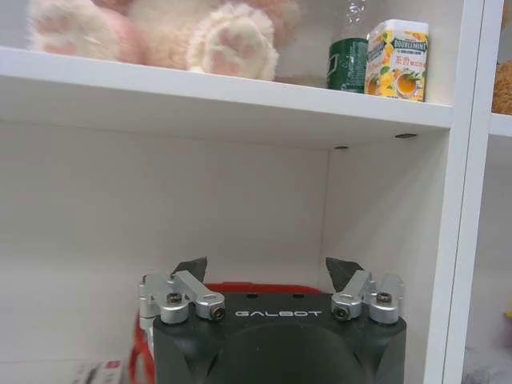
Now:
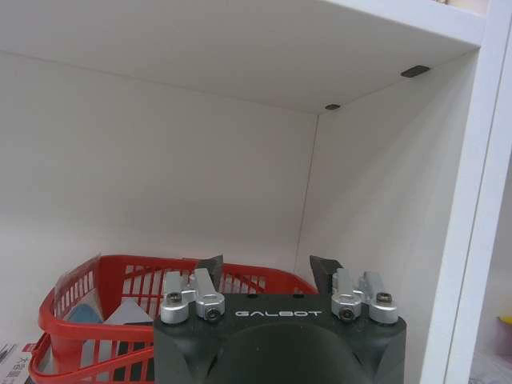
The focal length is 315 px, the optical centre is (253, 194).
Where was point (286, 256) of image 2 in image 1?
[310, 273]
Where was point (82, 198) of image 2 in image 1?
[138, 238]
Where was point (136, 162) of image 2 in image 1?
[180, 204]
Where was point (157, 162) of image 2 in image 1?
[197, 203]
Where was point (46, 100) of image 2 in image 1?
[105, 161]
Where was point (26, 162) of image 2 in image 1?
[92, 213]
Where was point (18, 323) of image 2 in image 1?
[95, 345]
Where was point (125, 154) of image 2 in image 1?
[170, 199]
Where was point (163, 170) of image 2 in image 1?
[202, 210]
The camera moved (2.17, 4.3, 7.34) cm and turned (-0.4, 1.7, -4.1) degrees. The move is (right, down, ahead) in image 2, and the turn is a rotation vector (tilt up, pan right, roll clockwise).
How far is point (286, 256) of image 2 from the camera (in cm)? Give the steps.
In image 1: (310, 273)
Lens distortion: small
Without the rotation = (310, 273) rotated by (0.4, -1.7, 4.1) degrees = (295, 274)
Shift in y = 274 - 256 = 18 px
Pixels from centre = 274 - 194 = 80 px
Depth = (focal length * move down - pixels from centre * move ahead) / shift = (315 * 4.3 - 80 * 7.34) / 18 = (1354.5 - 587.2) / 18 = 767.3 / 18 = 42.6 cm
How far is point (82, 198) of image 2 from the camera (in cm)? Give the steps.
In image 1: (138, 238)
Lens distortion: small
Without the rotation = (138, 238) rotated by (0.4, -1.7, 4.1) degrees = (125, 227)
Shift in x = 125 - 82 = 43 px
Pixels from centre = 125 - 253 = -128 px
Depth = (focal length * move right - pixels from centre * move ahead) / shift = (315 * 2.17 - (-128) * 7.34) / 43 = (683.55 - (-939.52)) / 43 = 1623.07 / 43 = 37.7 cm
